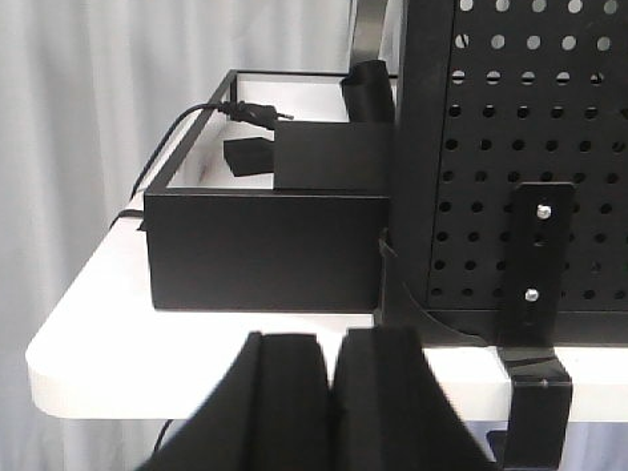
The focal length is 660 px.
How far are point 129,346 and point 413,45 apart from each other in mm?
214

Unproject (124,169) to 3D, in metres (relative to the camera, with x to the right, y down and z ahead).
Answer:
(-0.313, -0.109, 1.093)

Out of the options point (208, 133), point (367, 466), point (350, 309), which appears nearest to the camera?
point (367, 466)

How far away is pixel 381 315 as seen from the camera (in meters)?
0.354

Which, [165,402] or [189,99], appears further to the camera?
[189,99]

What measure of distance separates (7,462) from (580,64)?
4.431 feet

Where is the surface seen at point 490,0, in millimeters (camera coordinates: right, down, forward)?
(78, -104, 286)

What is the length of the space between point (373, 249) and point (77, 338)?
167mm

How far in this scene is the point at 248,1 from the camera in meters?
0.990

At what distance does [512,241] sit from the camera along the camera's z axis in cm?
32.8

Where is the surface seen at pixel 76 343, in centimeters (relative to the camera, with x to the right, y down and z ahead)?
(-12.6, 5.8, 35.8)

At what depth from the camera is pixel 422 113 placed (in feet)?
1.002

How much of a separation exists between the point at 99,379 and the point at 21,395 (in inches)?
42.38

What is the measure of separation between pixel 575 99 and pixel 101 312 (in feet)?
0.916

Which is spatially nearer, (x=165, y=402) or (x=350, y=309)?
(x=165, y=402)

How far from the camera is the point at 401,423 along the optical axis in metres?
0.084

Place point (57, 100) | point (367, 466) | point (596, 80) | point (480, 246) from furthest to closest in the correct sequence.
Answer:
point (57, 100), point (480, 246), point (596, 80), point (367, 466)

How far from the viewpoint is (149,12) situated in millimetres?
1003

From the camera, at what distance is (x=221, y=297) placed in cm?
38.3

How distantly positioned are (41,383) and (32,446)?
3.786 ft

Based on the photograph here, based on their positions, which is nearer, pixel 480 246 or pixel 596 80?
pixel 596 80

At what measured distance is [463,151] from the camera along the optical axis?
0.313 m

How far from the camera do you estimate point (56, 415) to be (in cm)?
34.2
